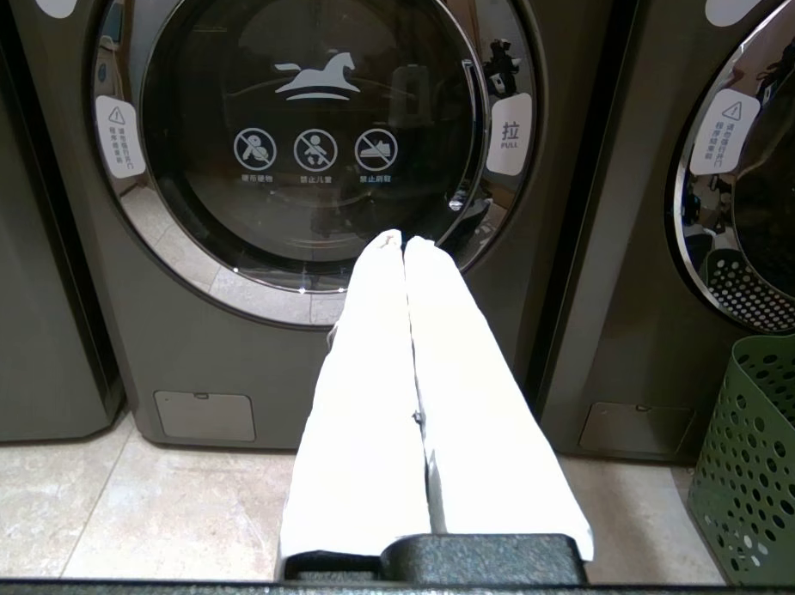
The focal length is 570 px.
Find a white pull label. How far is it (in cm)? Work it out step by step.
Location: (115, 115)
Opposite edges: (111, 98), (127, 176)
Size in pixels = √((127 − 111)² + (176 − 98)²) = 80 px
Actual size ≈ 9.2 cm
Depth = focal length × actual size ÷ size in pixels = 570 × 9.2 ÷ 80 = 65.5 cm
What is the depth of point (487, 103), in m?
0.657
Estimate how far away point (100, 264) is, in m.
0.778
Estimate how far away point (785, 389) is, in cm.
81.6
